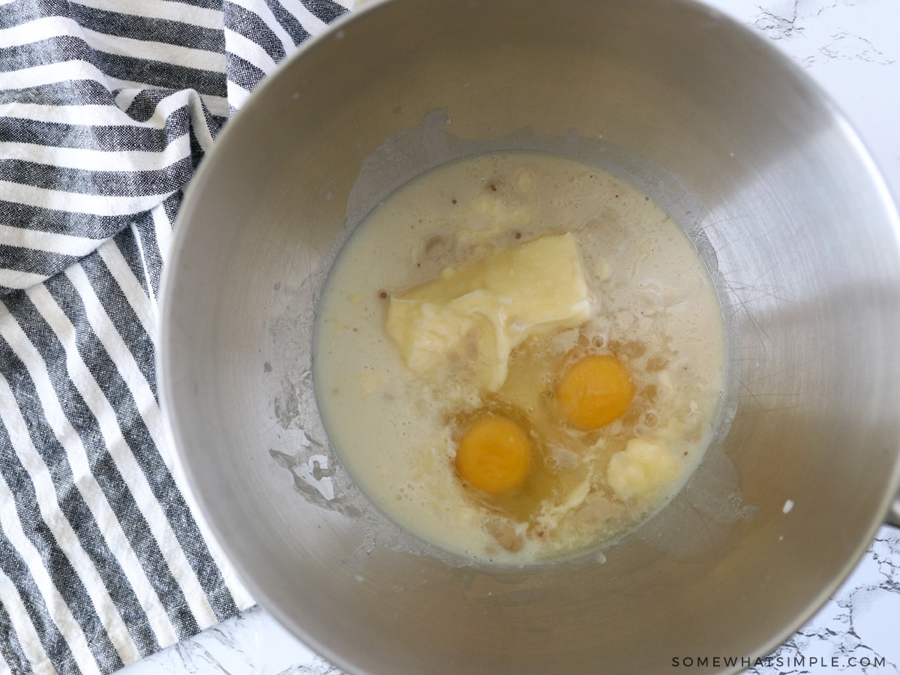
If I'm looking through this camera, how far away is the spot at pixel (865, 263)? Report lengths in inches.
15.5 inches
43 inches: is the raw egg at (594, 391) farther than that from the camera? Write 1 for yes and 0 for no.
0
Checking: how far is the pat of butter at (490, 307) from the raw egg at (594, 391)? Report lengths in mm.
60 millimetres
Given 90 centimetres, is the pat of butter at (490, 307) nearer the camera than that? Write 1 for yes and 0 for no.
1
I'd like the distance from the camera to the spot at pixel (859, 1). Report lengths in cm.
45.3 centimetres
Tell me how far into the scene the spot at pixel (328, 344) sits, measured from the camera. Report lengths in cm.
46.0 centimetres
